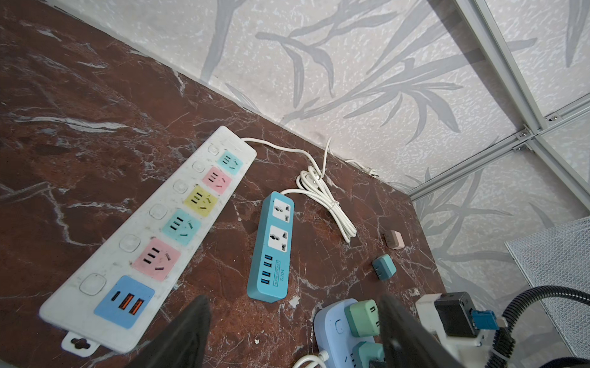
In this photo, of the spot at pixel x=201, y=53 and the turquoise power strip at pixel x=271, y=253, the more distant one is the spot at pixel x=201, y=53.
The long white power strip at pixel x=139, y=233 is at a depth of 23.4 cm.
Relative to the camera, the spot at pixel x=488, y=20 is deeper than the spot at pixel x=212, y=307 by 11.4 cm.
Measured point to point, the turquoise power strip at pixel x=271, y=253 and the long white power strip at pixel x=139, y=233 are 16.6 cm apart.
Of the spot at pixel x=111, y=310 and the spot at pixel x=401, y=264, the one in front from the camera's view is the spot at pixel x=111, y=310.
The vector from the spot at pixel x=488, y=20 to the spot at pixel x=401, y=264 has a length of 51.3 cm.
The camera is separated from the spot at pixel x=432, y=338 by 6.7 cm.
Looking through the camera, the spot at pixel x=400, y=59 is about 47.1 cm away.
